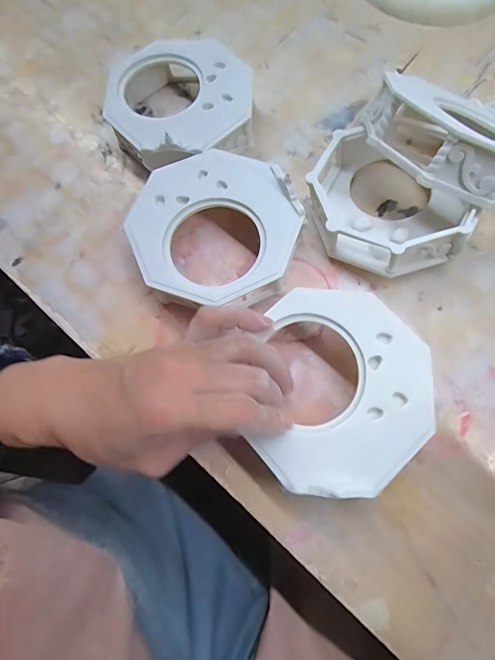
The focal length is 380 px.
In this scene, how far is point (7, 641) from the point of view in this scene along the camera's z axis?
141 mm

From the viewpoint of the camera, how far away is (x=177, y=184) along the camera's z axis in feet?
0.904

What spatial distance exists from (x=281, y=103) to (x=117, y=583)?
0.371m

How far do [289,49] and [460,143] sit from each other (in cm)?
23.1

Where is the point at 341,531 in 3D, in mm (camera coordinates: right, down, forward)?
(58, 122, 242)

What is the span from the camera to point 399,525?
24.2 centimetres

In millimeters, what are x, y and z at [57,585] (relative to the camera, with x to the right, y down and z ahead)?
(-76, 103, 172)

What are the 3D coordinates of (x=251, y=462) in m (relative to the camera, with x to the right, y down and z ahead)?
(0.003, 0.084, 0.255)

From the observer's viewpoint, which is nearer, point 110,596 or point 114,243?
point 110,596

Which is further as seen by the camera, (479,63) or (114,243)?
(479,63)

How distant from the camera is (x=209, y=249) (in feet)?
0.976

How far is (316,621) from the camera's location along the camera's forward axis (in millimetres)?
312

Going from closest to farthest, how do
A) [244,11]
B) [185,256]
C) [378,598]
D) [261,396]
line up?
[261,396] → [378,598] → [185,256] → [244,11]

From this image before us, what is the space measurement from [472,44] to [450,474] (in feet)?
1.279

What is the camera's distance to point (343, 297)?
0.794 ft

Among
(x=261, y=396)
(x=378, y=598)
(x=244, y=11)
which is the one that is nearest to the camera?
(x=261, y=396)

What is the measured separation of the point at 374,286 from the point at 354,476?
0.134 m

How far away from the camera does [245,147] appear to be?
317 millimetres

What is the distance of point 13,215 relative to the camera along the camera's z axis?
313 millimetres

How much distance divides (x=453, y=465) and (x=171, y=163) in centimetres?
28.5

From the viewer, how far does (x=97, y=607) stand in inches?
7.84

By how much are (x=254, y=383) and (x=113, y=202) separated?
0.679 feet
